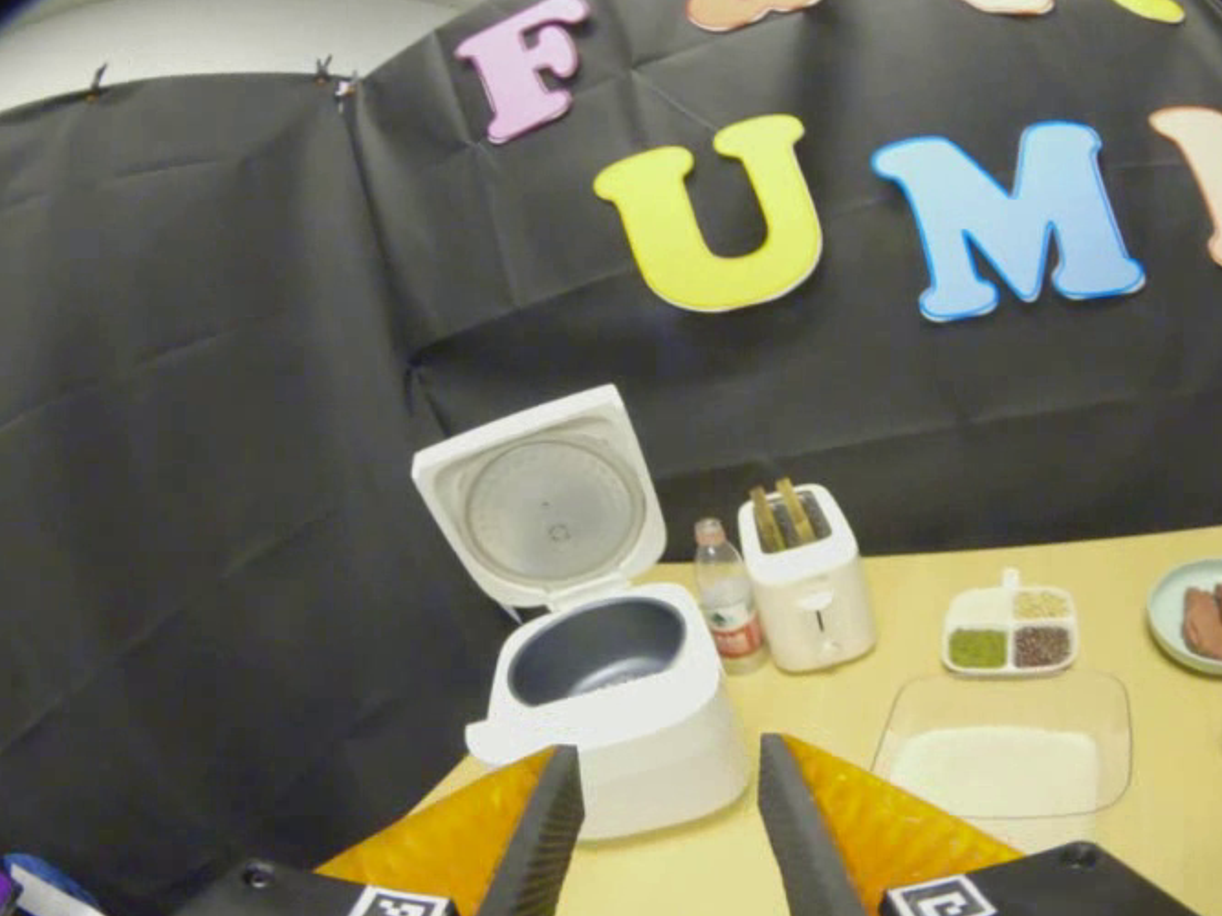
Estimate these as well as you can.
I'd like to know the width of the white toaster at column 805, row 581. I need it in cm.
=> approximately 13.5 cm
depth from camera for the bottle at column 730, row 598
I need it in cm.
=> approximately 74.3 cm
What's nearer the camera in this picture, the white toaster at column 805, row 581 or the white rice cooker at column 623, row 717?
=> the white rice cooker
